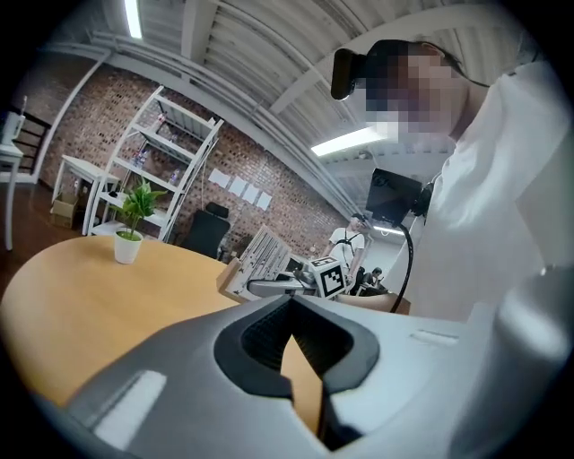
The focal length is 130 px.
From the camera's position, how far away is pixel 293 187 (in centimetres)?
300.9

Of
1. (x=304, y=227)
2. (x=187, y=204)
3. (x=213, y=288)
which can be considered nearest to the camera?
(x=213, y=288)

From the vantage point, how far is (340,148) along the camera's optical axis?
174.9 cm

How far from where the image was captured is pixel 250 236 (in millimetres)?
2636

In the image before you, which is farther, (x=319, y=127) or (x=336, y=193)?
(x=336, y=193)

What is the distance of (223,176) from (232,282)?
243.6cm

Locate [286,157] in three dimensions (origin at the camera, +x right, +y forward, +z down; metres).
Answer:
(-0.065, 2.688, -1.512)

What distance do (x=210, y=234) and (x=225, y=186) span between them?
37.83 inches

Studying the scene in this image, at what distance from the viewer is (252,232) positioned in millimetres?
2651

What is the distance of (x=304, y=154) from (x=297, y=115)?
76.7 centimetres

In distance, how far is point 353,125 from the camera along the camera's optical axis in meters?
1.575

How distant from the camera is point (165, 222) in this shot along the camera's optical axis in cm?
127.1

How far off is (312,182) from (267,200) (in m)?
1.216

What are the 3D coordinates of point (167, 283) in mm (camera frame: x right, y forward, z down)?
(-431, 363, 196)

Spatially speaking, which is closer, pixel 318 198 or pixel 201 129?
pixel 201 129

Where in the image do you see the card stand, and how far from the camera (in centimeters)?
(255,260), 23.2 centimeters

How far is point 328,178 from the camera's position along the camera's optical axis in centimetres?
297.9

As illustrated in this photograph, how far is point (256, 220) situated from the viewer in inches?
104.72
